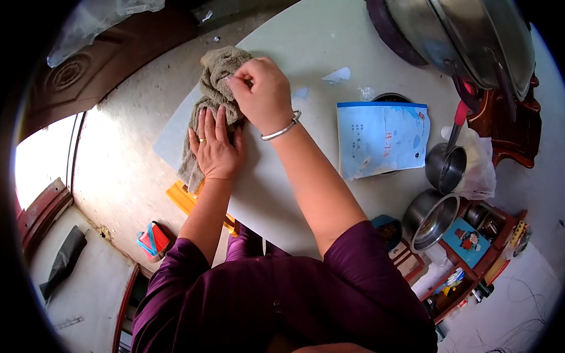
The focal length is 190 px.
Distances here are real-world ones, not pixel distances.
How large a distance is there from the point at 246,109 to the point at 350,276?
26.7 cm

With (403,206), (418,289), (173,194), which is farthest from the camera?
(418,289)

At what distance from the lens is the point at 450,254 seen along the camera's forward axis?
1.342 m

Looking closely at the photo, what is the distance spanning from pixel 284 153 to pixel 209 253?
0.725 feet

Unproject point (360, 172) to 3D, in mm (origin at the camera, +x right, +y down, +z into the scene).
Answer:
(176, -10, 394)

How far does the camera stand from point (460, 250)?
1.201 metres

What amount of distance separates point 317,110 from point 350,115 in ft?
0.223

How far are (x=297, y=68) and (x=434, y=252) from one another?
2.461 metres

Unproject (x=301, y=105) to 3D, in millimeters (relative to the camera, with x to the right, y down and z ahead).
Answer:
(36, -143, 354)

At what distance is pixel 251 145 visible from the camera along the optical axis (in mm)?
378

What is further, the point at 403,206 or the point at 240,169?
the point at 403,206

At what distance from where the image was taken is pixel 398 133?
35.2cm

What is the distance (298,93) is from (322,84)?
54mm

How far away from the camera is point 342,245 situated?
0.824ft

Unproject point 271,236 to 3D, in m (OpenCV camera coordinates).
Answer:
(-0.032, 0.161, 0.483)

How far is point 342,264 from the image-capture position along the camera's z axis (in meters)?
0.231

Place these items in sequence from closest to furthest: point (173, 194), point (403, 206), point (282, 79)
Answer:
point (282, 79) → point (403, 206) → point (173, 194)

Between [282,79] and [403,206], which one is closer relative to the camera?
[282,79]

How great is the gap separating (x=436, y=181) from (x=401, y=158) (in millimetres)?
197

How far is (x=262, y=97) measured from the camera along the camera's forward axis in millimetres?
227

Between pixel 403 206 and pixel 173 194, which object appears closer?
pixel 403 206

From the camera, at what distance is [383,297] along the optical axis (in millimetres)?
163

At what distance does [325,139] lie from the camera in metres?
0.384
